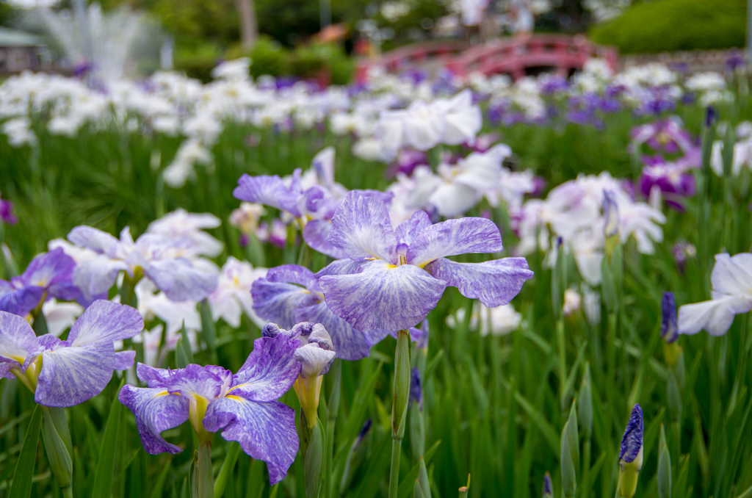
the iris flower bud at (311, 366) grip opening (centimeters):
5.3
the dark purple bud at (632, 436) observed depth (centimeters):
56.2
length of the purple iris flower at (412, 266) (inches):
5.7
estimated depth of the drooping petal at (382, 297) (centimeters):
49.8
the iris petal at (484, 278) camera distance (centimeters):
53.3
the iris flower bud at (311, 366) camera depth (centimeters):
51.3
